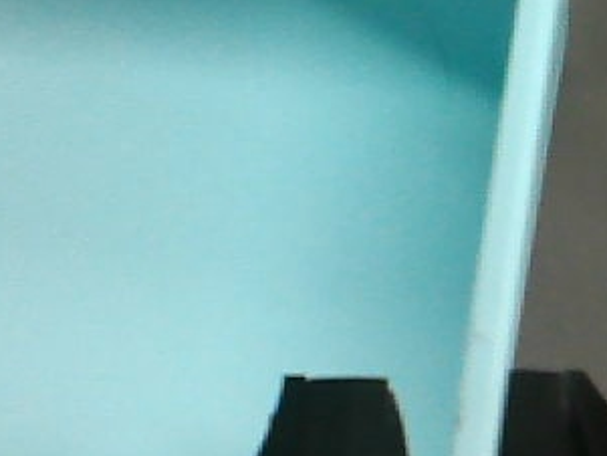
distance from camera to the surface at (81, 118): 8.6 inches
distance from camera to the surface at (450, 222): 8.0 inches
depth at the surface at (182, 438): 8.2 inches
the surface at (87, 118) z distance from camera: 8.6 inches
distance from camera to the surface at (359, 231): 8.0 inches
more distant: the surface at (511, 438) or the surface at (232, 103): The surface at (232, 103)
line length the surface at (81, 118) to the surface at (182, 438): 2.8 inches
